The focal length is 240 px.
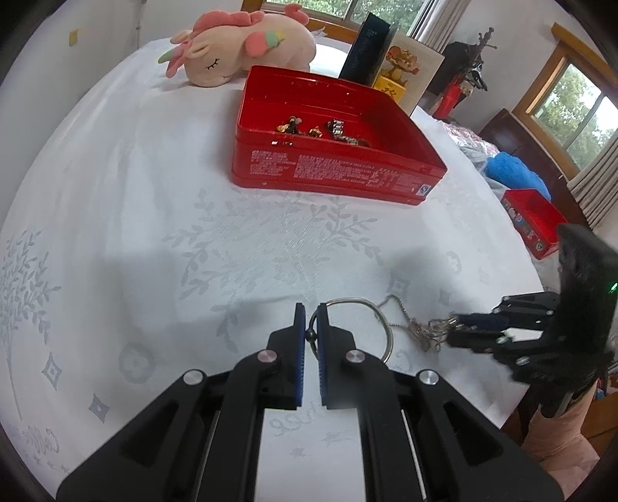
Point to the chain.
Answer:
(420,331)

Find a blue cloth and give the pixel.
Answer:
(513, 170)

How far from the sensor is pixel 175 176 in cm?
21.4

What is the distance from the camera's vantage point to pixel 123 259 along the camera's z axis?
15.9 cm

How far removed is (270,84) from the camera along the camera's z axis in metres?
0.317

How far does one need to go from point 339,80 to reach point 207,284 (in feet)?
1.234

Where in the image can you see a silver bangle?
(370, 309)

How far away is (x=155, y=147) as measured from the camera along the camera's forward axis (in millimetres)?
228

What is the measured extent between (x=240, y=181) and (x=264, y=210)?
4.0 centimetres

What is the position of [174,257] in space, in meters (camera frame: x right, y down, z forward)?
(-0.112, 0.003, 0.174)

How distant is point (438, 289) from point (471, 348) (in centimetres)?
9.5

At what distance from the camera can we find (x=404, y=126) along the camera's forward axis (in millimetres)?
315

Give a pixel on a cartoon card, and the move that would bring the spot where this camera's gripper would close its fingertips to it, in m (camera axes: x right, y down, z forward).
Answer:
[409,73], offset (0.215, -0.424, 0.238)

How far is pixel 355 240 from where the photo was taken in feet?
0.765

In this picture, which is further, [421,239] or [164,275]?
[421,239]

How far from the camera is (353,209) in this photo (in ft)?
0.838

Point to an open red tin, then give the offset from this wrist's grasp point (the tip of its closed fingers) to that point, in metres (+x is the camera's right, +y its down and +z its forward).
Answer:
(340, 173), offset (0.032, -0.117, 0.102)

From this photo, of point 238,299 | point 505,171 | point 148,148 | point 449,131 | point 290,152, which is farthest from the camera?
point 449,131

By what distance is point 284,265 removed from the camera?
7.81 inches

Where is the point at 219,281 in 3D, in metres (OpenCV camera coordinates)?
(-0.071, 0.022, 0.176)

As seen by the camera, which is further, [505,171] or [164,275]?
[505,171]

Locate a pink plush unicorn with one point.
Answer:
(240,50)

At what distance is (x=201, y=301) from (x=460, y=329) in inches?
8.05
